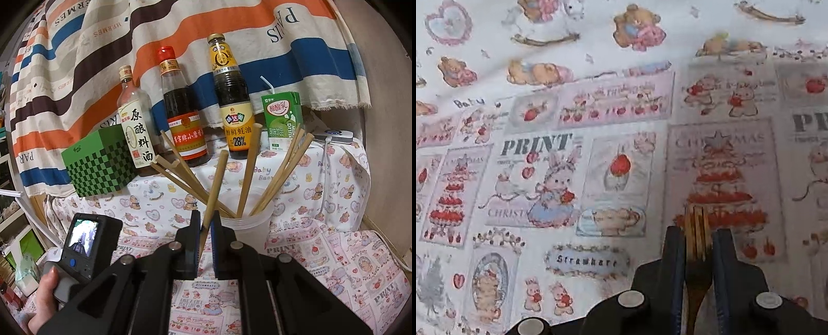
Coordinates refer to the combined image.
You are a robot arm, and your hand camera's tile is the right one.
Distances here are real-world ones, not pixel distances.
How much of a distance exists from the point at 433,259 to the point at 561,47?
16.0 cm

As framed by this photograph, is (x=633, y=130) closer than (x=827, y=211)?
No

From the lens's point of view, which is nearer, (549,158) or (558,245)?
(558,245)

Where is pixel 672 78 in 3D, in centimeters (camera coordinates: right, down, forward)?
(2.9, -5.2, 18.5)

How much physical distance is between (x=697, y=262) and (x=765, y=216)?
3.6 centimetres

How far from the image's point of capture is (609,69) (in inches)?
8.09

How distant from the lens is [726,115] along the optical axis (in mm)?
159

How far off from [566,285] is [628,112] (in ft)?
0.325

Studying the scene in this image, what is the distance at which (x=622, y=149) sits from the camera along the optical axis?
0.171 m

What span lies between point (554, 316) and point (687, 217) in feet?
0.255

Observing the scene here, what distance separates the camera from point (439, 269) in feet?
0.585

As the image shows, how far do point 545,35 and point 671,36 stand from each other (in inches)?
2.96

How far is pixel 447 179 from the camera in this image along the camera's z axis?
8.48 inches

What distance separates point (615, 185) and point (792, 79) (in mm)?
112

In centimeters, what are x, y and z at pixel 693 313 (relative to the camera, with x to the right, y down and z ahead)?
(2.6, 5.8, 11.6)

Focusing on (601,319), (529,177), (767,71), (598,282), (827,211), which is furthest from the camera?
(529,177)

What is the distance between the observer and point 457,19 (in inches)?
6.54

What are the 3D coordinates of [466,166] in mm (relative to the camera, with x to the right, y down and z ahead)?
(-112, 0, 213)

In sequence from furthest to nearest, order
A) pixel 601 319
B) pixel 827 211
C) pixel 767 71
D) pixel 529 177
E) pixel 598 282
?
pixel 529 177 > pixel 767 71 > pixel 598 282 > pixel 827 211 > pixel 601 319

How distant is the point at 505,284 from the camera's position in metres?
0.156

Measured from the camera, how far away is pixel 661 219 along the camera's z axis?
14.4 centimetres

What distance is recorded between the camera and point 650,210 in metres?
0.148

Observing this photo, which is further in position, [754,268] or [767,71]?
[767,71]
